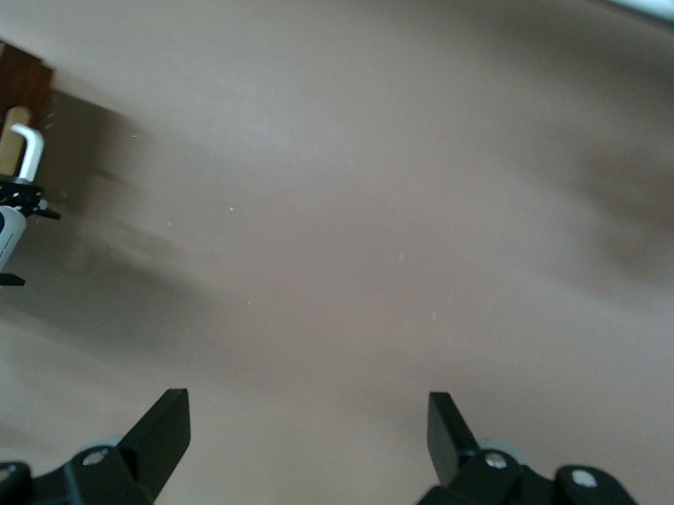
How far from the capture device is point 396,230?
59.7 cm

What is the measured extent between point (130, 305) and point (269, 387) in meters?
0.26

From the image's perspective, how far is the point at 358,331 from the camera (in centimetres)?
61.8

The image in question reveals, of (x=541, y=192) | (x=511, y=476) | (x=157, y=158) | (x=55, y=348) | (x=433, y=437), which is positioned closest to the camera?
(x=511, y=476)

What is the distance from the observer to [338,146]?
1.942ft

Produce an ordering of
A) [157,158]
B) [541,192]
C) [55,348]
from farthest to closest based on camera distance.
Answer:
[55,348] > [157,158] > [541,192]

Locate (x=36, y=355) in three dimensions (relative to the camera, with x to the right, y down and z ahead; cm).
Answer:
(-50.5, 16.8, 67.2)

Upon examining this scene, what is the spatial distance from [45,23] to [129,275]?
39.9 centimetres

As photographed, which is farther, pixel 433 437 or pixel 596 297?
pixel 596 297

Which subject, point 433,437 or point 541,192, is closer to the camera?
point 433,437

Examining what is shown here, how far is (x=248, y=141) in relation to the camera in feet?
1.98

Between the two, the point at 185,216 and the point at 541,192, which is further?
the point at 185,216

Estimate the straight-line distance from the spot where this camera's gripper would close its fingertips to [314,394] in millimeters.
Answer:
498

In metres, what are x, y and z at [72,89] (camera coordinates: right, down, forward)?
(-0.410, -0.252, 0.619)

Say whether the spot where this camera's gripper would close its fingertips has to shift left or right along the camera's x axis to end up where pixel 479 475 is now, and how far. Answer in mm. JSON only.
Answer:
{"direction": "right", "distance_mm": 45}

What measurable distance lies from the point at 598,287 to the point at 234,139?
572mm

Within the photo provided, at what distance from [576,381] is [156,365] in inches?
25.53

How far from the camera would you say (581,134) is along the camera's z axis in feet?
1.84

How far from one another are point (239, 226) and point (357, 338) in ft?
0.81

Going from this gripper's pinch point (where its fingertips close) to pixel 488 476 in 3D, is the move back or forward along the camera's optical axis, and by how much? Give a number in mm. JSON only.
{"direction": "back", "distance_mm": 65}

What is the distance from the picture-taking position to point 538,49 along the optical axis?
554mm

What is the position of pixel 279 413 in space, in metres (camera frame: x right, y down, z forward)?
(-0.095, 0.254, 0.644)

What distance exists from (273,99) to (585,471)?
591 mm

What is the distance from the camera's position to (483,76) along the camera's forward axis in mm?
564

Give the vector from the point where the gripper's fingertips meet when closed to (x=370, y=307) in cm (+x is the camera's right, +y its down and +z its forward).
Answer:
(5.7, 2.1, 44.9)

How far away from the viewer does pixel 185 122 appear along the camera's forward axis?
60.9cm

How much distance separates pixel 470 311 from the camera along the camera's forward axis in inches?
23.61
